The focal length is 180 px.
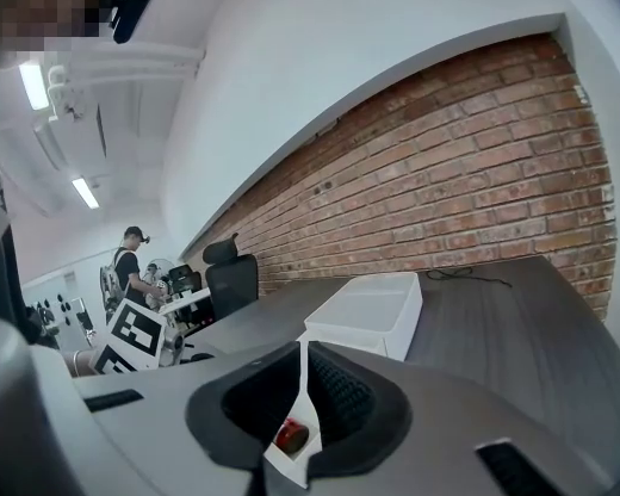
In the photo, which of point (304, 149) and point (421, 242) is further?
point (304, 149)

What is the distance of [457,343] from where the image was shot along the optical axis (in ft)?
0.851

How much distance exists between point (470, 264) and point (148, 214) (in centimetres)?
531.2

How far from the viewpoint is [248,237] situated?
1.438m

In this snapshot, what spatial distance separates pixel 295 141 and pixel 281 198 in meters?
0.369

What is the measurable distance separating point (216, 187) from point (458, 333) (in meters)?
1.591

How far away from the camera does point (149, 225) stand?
11.115 feet

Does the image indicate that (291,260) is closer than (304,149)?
No

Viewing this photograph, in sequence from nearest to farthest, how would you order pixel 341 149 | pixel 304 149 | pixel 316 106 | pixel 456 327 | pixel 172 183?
pixel 456 327, pixel 316 106, pixel 341 149, pixel 304 149, pixel 172 183

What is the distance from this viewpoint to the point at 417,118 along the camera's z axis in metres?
0.498

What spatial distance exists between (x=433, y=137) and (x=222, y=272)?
4.484ft

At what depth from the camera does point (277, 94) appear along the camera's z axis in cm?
67.9

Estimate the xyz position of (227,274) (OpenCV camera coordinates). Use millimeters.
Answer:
(-573, 184, 1166)

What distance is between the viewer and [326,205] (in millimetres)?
859

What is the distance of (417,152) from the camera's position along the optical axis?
1.765 ft

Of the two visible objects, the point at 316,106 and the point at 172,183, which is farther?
the point at 172,183

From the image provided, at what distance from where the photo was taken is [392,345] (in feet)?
0.869

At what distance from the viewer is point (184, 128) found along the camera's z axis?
1.546 m

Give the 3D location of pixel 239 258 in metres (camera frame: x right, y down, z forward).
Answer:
(-0.466, 0.066, 1.131)

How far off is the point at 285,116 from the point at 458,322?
93.9 centimetres

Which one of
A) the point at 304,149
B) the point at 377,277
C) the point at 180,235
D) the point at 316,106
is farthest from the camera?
the point at 180,235

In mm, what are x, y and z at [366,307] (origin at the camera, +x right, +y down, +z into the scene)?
(126, 131, 378)

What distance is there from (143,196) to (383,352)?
17.496ft
